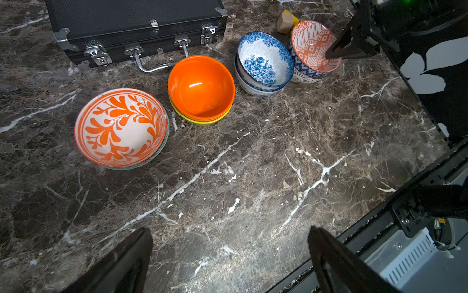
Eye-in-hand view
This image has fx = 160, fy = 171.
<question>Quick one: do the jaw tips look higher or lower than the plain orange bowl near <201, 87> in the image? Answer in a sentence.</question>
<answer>The jaw tips are lower in the image.</answer>
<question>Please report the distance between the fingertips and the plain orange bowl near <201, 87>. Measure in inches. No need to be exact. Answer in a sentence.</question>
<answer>The separation between the fingertips and the plain orange bowl near <201, 87> measures 10 inches.</answer>
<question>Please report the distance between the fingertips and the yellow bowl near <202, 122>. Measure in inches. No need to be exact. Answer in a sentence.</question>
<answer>The separation between the fingertips and the yellow bowl near <202, 122> measures 8 inches.</answer>
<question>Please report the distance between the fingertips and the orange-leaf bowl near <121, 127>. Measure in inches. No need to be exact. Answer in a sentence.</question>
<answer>The separation between the fingertips and the orange-leaf bowl near <121, 127> measures 10 inches.</answer>
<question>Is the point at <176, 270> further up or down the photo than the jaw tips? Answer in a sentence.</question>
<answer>In the photo, the point at <176, 270> appears further down.</answer>
